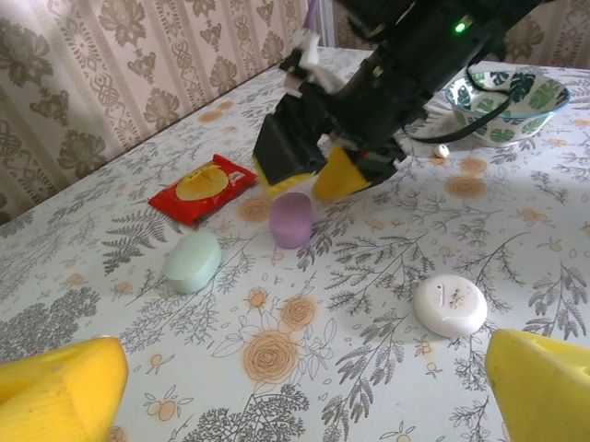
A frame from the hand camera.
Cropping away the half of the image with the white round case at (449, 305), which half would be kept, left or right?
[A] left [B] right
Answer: [A] left
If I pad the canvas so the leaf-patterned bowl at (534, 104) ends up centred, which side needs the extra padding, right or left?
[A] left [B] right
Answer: [B] right
